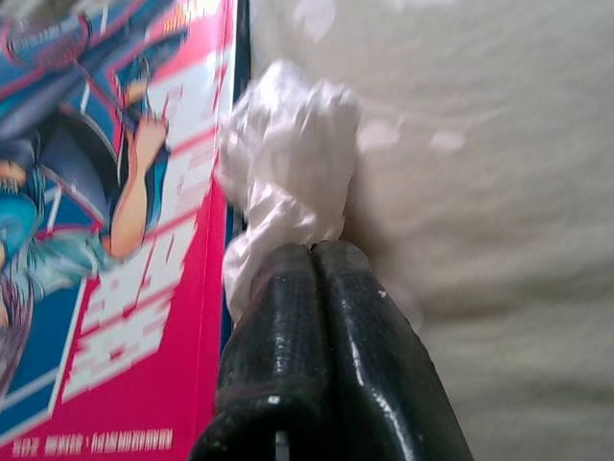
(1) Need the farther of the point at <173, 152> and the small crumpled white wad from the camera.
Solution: the point at <173, 152>
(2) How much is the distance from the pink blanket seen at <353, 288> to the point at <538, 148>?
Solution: I'd need a view that shows the pink blanket, and this one doesn't.
